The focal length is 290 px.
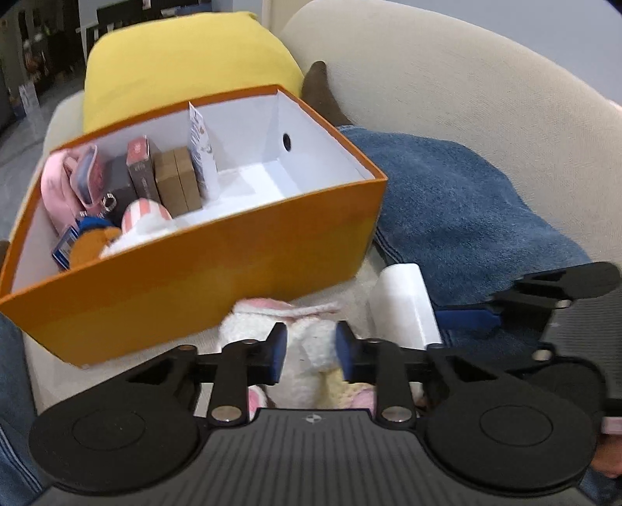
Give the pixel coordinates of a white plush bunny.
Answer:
(311,336)

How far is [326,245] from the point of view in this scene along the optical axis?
20.6 cm

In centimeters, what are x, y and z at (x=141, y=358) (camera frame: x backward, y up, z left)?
(-20.3, -8.1, 14.3)

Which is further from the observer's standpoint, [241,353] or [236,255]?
[236,255]

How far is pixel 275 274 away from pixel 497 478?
0.603 feet

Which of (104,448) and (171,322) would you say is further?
(171,322)

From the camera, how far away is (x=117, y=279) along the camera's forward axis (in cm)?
14.0

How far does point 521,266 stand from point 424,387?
14.1cm

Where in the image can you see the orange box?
(233,268)

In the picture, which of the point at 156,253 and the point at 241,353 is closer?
the point at 241,353

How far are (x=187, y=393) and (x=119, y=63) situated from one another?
51.1 cm

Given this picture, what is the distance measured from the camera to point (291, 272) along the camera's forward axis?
0.691ft

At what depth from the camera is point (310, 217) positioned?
0.176 meters

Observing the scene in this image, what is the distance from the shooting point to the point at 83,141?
8.54 inches

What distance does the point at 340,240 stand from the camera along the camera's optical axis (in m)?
0.209

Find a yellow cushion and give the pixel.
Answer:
(186, 62)

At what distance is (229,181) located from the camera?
324 mm

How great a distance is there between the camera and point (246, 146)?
314 mm

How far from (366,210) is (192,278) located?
123mm

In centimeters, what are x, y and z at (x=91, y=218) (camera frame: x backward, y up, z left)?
(-21.0, 4.0, 20.7)
